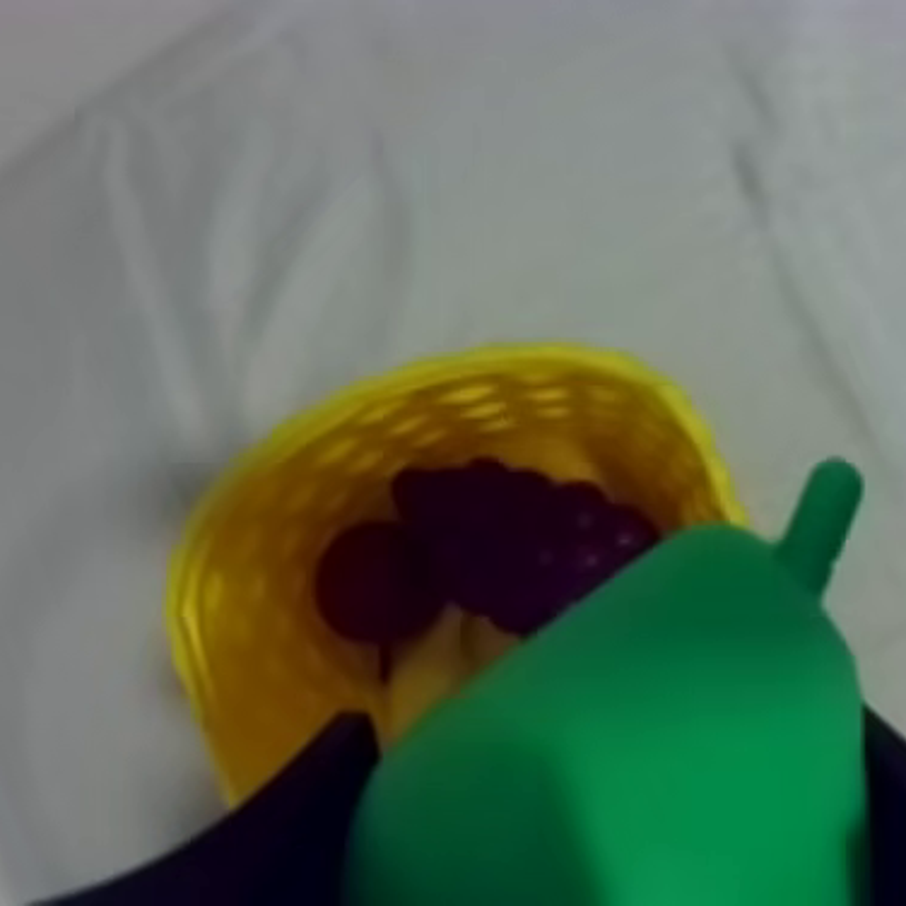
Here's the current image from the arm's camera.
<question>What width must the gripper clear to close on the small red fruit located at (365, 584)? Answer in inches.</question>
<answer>1.7</answer>
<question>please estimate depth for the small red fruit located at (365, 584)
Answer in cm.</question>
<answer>34.9</answer>
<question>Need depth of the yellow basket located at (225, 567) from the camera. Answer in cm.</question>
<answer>30.3</answer>
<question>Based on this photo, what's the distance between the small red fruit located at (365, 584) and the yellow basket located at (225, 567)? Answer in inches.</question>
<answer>2.4</answer>
